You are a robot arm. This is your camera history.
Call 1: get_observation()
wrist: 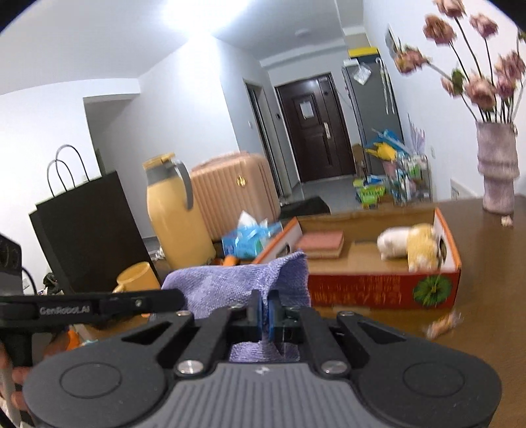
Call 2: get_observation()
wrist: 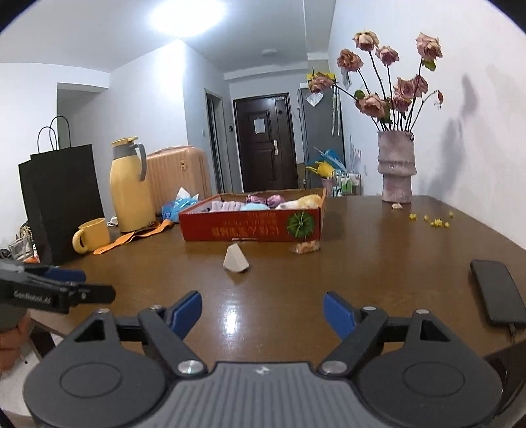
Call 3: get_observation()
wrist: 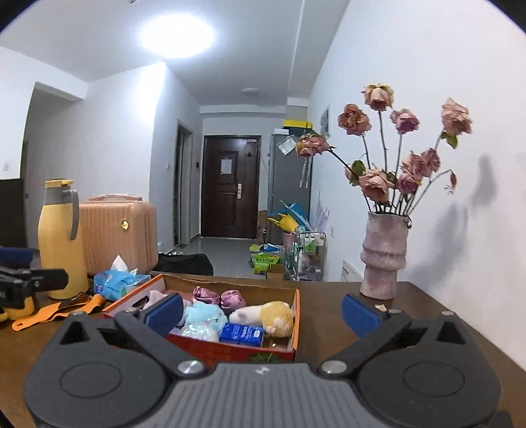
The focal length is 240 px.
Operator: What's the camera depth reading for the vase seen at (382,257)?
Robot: I'd say 594mm.
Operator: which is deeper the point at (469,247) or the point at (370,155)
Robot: The point at (370,155).
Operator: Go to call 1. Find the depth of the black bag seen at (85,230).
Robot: It's 468mm away.
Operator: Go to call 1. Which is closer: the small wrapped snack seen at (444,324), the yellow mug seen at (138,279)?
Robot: I'd say the small wrapped snack.
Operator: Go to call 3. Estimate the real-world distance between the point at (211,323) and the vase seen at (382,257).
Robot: roughly 458mm
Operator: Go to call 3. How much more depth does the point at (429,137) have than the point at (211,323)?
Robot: 220mm more distance.
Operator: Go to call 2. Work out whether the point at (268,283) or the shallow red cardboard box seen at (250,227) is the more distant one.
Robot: The shallow red cardboard box seen at (250,227), it's more distant.
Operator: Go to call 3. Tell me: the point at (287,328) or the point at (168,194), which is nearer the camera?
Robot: The point at (287,328), by the look of it.
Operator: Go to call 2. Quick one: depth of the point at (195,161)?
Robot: 819mm or so.
